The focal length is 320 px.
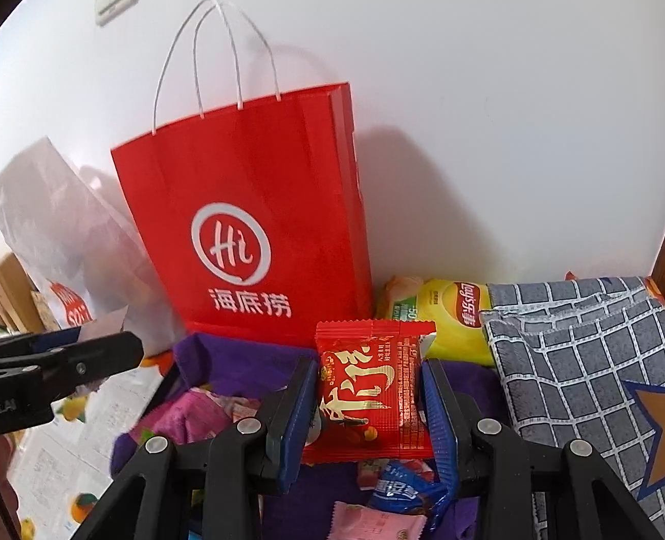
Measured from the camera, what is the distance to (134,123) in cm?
34.4

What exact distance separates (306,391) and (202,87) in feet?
1.21

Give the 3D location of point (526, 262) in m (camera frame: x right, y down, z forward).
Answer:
(0.251, -0.012, 0.355)

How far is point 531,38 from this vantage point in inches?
8.39

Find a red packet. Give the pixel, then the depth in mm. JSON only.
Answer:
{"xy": [371, 394], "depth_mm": 103}

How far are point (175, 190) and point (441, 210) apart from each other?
0.926 ft

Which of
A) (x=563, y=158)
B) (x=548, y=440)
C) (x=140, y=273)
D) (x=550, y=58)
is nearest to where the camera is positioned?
(x=548, y=440)

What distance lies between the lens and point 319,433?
10.1 centimetres

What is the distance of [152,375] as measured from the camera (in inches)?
13.90

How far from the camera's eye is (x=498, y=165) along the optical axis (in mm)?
303

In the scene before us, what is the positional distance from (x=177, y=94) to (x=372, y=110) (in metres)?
0.24

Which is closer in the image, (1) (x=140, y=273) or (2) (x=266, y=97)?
(2) (x=266, y=97)

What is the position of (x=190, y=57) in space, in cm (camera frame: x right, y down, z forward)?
(-18.0, -25.7, 28.9)

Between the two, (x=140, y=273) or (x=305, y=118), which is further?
(x=140, y=273)

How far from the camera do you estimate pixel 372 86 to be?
0.941ft

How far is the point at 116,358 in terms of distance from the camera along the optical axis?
0.12 metres

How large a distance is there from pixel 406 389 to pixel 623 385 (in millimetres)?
295

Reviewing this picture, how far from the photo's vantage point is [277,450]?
7.0 centimetres
